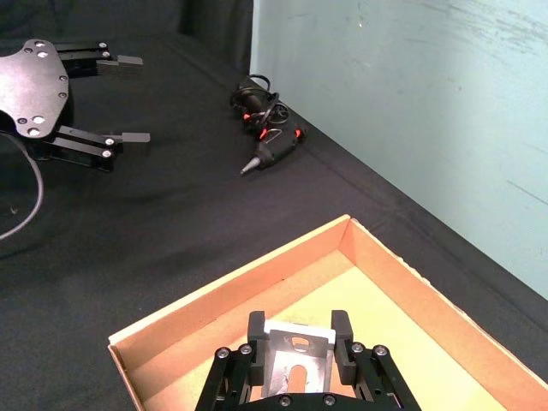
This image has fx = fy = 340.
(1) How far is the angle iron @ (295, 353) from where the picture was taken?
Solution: About 6.1 inches
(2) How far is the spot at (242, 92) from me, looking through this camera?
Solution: About 16.6 inches
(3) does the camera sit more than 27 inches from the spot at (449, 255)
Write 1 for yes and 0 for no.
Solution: 0
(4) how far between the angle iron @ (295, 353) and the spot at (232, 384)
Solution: About 1.7 inches
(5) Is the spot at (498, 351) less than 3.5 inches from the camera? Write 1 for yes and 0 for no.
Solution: 0
